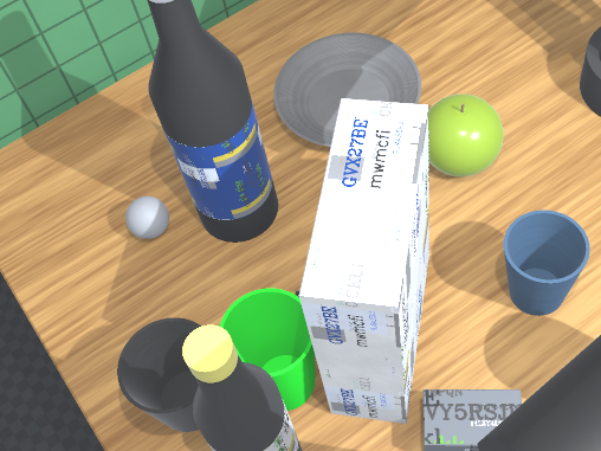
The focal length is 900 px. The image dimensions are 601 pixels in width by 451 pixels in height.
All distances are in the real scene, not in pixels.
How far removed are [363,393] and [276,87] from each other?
35.0cm

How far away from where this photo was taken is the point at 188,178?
769 mm

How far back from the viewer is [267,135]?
904 mm

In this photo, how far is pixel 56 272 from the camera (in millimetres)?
850

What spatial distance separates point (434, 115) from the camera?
812 mm

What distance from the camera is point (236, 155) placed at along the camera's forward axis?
2.420 feet

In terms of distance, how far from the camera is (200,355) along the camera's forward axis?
0.53 meters

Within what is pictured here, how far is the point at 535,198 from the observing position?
0.83m

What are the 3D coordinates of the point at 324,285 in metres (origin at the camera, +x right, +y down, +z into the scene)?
(0.015, 0.038, 0.564)

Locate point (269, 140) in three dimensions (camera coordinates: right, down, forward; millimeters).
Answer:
(-31, -85, 901)

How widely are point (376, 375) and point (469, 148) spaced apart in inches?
9.69

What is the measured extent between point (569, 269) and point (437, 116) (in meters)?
0.18

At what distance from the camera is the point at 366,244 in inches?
22.67

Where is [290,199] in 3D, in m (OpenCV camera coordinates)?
(-0.010, -0.025, 0.861)

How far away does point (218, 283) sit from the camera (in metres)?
0.82

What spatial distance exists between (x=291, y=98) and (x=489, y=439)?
63.9 centimetres
